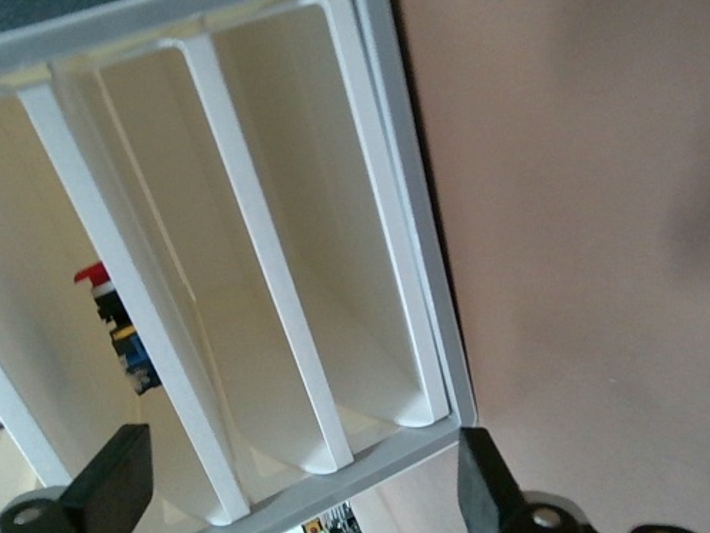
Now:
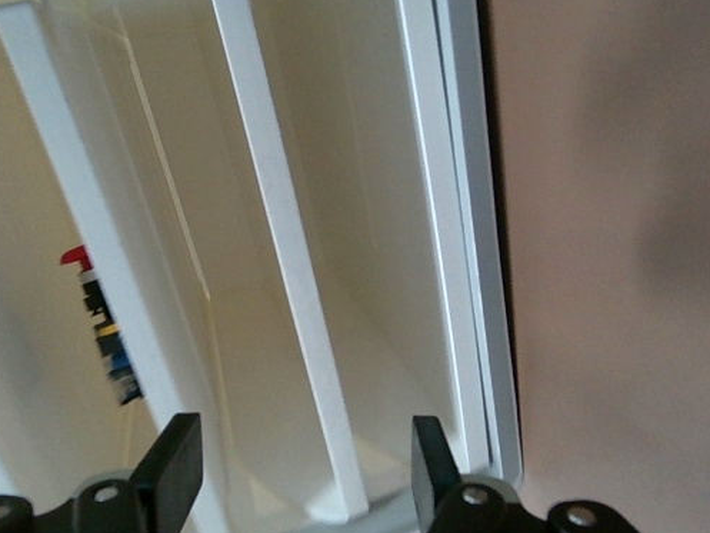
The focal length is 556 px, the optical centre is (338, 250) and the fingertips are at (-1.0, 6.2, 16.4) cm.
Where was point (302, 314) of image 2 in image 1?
[283, 303]
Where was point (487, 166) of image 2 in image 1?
[420, 171]
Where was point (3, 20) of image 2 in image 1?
[28, 99]
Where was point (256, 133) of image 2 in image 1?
[232, 162]
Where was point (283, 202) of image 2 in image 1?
[259, 213]
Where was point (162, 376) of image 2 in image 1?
[174, 366]
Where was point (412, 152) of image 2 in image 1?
[359, 163]
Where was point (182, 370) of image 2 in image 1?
[188, 360]
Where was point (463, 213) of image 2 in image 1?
[405, 209]
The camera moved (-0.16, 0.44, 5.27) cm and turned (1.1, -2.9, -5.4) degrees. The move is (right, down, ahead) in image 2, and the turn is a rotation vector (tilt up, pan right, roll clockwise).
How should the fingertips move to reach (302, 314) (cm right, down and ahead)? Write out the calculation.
In image 1: (283, 303)
Lens distortion: small
Corrected for the turn = (283, 303) rotated by (-1.1, 2.9, 5.4) degrees = (306, 309)
Shift in y = 309 - 314 = -5 px, too small to triangulate
Depth by eye ≈ 22.1 cm
Right of the camera = (x - centre x) × depth / focal length = (302 - 338) × 22.1 / 556 = -1.4 cm
Down from the camera = (y - centre y) × depth / focal length = (314 - 250) × 22.1 / 556 = 2.5 cm
From the fingertips = (right, down, depth) - fingertips = (-1.4, 2.5, 22.1) - (-1.0, 6.2, 16.4) = (-0.4, -3.7, 5.7) cm
Would the fingertips close on that exact spot? no
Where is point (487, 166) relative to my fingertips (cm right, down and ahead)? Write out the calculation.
In image 1: (420, 171)
Lens distortion: small
Corrected for the turn = (420, 171) rotated by (-1.1, 2.9, 5.4) degrees = (455, 191)
Shift in x = 455 - 487 = -32 px
Pixels from centre = 455 - 338 = 117 px
Depth = (focal length × move right - pixels from centre × move ahead) / shift = (556 × (-0.16) - 117 × 5.27) / (-32) = (-88.96 - 616.59) / (-32) = -705.55 / (-32) = 22.0 cm
Right of the camera = (x - centre x) × depth / focal length = (487 - 338) × 22.0 / 556 = 5.9 cm
Down from the camera = (y - centre y) × depth / focal length = (166 - 250) × 22.0 / 556 = -3.3 cm
From the fingertips = (right, down, depth) - fingertips = (5.9, -3.3, 22.0) - (-1.0, 6.2, 16.4) = (6.9, -9.5, 5.6) cm
Would the fingertips close on that exact spot? no
